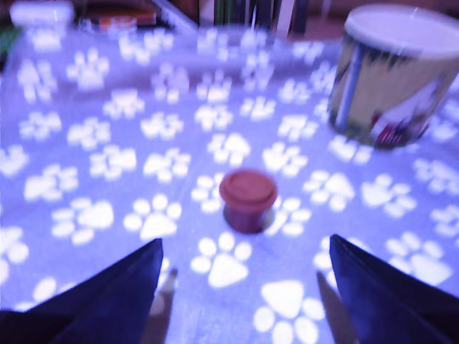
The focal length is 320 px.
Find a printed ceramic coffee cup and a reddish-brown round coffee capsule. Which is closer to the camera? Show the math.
Printed ceramic coffee cup: at (391, 76), depth ≈ 20.6 cm
Reddish-brown round coffee capsule: at (247, 199), depth ≈ 16.3 cm
Comparison: 16.3 < 20.6
Closer to the camera: reddish-brown round coffee capsule
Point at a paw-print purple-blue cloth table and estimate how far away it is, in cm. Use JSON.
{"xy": [92, 143], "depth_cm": 24.0}
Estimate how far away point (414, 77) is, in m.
0.202
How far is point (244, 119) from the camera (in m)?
0.271
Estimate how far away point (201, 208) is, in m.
0.197
